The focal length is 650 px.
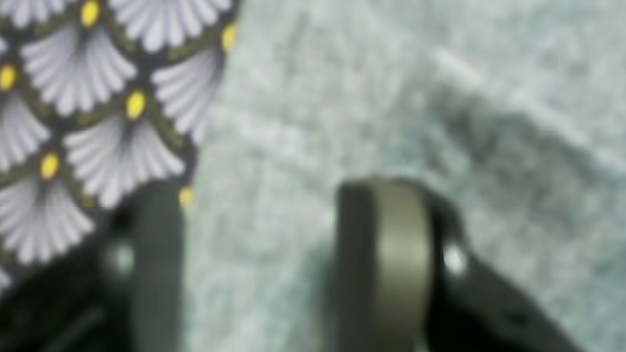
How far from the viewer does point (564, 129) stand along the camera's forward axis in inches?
5.24

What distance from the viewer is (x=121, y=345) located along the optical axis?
0.291ft

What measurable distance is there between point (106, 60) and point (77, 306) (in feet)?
0.316

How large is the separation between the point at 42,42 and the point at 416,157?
3.99 inches

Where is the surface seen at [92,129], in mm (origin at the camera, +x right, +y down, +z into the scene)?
(-57, -12, 164)

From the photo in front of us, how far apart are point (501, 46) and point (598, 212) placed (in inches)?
1.53

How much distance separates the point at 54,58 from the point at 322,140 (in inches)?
2.97

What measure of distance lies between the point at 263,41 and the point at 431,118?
4.3 centimetres

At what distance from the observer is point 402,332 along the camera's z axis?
9.1 cm

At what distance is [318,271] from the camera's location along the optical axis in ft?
0.477

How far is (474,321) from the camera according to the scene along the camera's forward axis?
0.085 m

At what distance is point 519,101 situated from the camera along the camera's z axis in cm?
13.5

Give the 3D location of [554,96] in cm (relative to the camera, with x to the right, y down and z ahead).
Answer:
(4.8, -1.5, 13.7)

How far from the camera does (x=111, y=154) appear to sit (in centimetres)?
16.2

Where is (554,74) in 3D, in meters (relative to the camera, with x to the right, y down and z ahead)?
(0.048, -0.020, 0.137)

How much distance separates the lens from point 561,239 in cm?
13.2

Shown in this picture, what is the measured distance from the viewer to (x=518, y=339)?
0.078m

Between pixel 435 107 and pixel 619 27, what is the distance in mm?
37
